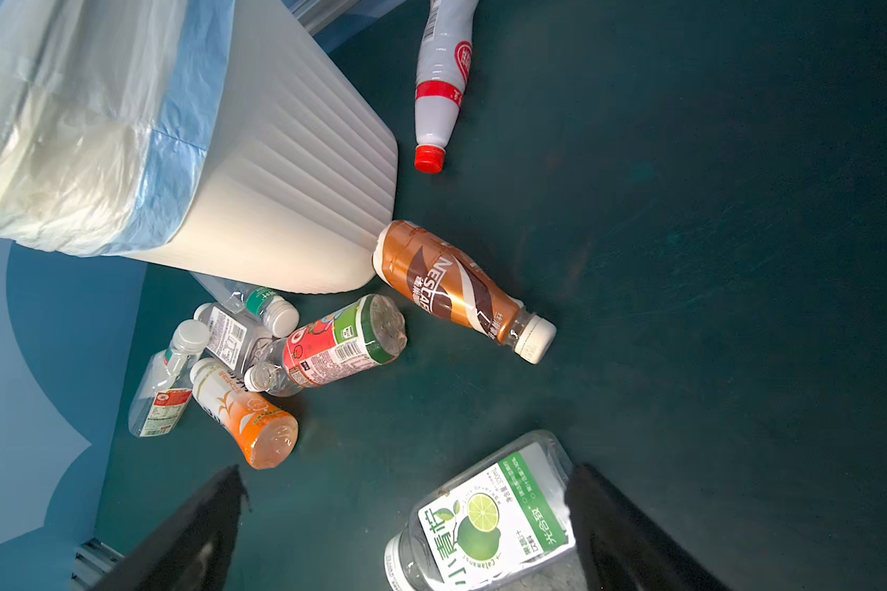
Query: If I tell someone to run a cable straight from the camera to one object, which needs more cable, the lime bottle seen at (489, 528) or the white bottle seen at (446, 46)?
1: the white bottle
2: the lime bottle
Result: 1
Query: Should the photographer's focus distance for the lime bottle seen at (489, 528) be set farther or nearer compared with that for the white bottle seen at (446, 46)?
1: farther
2: nearer
Result: 2
Query: From the camera's view, which side of the white bottle seen at (446, 46), right or left, is nearer to the gripper?
1: right
2: left
Result: 2
Query: When packing items in order from the camera's right side to its left side, would the gripper be packed before the lime bottle seen at (489, 528)?
1: yes
2: no
Result: 2
